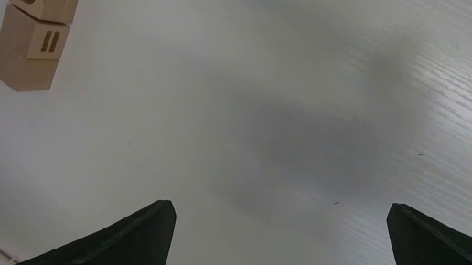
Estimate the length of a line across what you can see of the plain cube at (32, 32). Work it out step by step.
Physical span ≈ 3.0 cm
Edge pixels: (24, 56), (37, 20)
Span in the image = √((37 − 24)² + (56 − 20)²) = 38 px
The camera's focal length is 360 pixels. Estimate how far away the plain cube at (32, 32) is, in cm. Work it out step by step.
Distance = focal length × physical span ÷ span in the image = 360 × 3.0 ÷ 38 = 28.4 cm
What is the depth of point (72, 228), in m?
0.343
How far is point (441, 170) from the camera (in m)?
0.239
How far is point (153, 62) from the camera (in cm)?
27.6
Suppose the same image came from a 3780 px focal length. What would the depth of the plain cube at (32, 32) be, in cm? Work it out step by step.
Distance = focal length × physical span ÷ span in the image = 3780 × 3.0 ÷ 38 = 298.4 cm
